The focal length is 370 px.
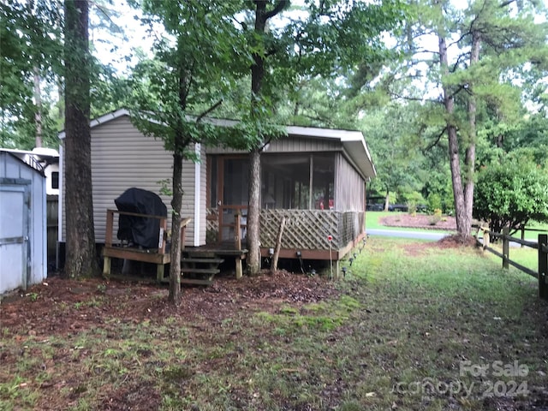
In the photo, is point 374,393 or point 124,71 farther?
point 124,71

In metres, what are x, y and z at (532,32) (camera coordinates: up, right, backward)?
(5.91, 8.79, -12.74)

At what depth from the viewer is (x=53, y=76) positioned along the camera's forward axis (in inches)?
218

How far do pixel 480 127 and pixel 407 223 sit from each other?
985cm

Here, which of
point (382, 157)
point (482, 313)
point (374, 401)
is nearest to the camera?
point (374, 401)

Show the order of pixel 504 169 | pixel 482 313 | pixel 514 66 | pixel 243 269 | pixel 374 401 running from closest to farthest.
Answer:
pixel 374 401 → pixel 482 313 → pixel 243 269 → pixel 514 66 → pixel 504 169

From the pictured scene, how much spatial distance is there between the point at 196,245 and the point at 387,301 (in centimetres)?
452

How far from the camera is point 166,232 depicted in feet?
25.1

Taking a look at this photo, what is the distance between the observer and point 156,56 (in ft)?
19.1

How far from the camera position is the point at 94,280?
24.7ft

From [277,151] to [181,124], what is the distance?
11.7 feet

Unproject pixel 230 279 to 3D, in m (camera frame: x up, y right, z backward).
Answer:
(-1.53, -0.89, -7.73)

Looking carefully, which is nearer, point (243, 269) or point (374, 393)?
point (374, 393)

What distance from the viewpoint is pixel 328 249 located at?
26.6 feet

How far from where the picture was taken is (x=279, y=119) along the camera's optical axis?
8.34m

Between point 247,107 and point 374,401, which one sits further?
point 247,107

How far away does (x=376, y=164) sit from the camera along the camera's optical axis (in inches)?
1380

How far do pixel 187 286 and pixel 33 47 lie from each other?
15.0 feet

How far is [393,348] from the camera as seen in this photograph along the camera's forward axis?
159 inches

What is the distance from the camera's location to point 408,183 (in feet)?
127

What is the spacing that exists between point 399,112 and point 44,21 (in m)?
31.4

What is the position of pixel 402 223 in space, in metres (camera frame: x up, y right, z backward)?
(-1.35, 9.38, -27.41)

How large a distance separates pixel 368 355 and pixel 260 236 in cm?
484
